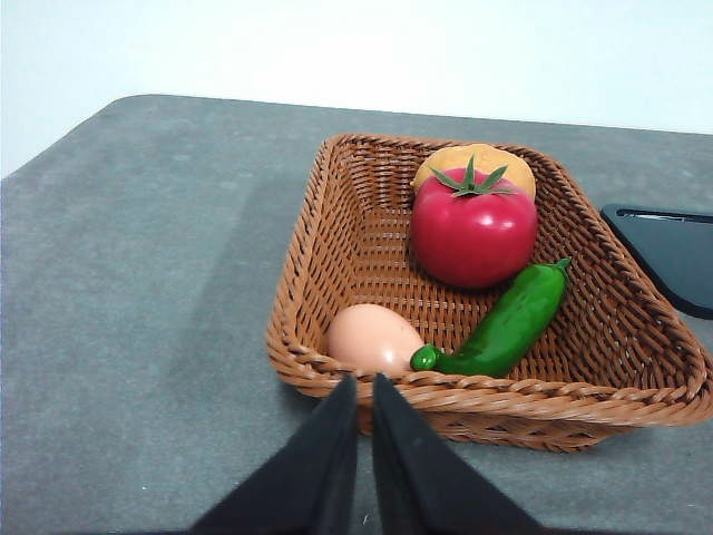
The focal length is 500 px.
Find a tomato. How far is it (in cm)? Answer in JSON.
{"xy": [475, 231], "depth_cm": 30.3}
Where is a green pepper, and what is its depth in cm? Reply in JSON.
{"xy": [508, 323], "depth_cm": 27.6}
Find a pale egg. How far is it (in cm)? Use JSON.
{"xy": [374, 339], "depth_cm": 24.1}
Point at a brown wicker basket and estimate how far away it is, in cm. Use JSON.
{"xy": [333, 222], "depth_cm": 33.9}
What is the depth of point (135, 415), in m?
0.25
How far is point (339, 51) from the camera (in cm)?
67.2
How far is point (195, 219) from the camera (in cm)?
41.8
